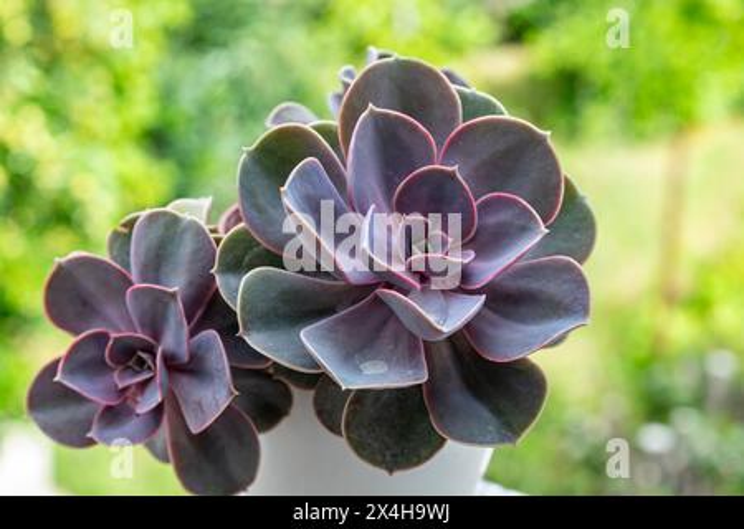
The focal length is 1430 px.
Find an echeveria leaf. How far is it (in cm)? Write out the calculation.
Location: (288, 311)
Opposite edges: (240, 329), (367, 288)
Span in the image = sqrt((367 - 240)^2 + (329 - 288)^2) = 133 px
True span: about 4.9 cm
Depth = focal length * true span / span in the image = 1430 * 4.9 / 133 = 52.7 cm
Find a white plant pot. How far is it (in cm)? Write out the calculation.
Location: (348, 473)
Opposite edges: (262, 453), (481, 476)
Span in the image = sqrt((481 - 262)^2 + (476 - 453)^2) = 220 px
True span: about 8.8 cm
Depth = focal length * true span / span in the image = 1430 * 8.8 / 220 = 57.2 cm
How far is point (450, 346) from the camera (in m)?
0.540
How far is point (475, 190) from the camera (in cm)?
55.0
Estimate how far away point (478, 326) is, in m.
0.532
